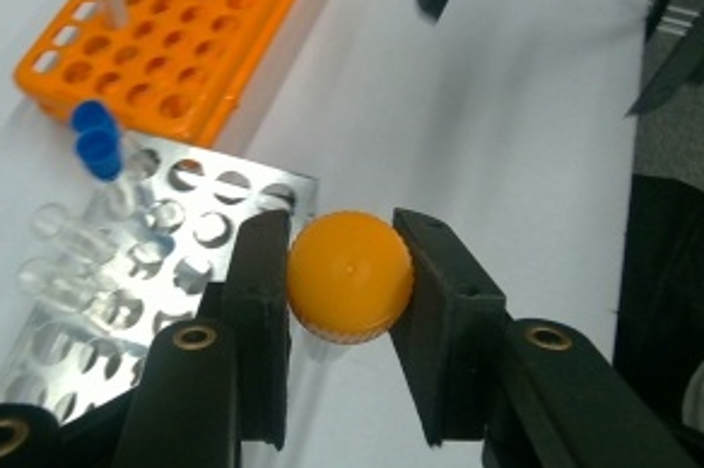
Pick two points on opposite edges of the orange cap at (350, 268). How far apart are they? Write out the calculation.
Actual size ≈ 2.2 cm
Edge pixels: (350, 213), (350, 343)
Apparent size = 343 − 213 = 130 px
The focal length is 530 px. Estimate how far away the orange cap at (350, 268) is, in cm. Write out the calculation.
Distance = focal length × actual size ÷ apparent size = 530 × 2.2 ÷ 130 = 9.0 cm
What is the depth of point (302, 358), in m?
0.291
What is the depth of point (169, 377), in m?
0.063
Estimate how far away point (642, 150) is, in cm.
107.0
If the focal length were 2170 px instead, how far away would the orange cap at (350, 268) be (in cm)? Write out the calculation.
Distance = focal length × actual size ÷ apparent size = 2170 × 2.2 ÷ 130 = 36.7 cm
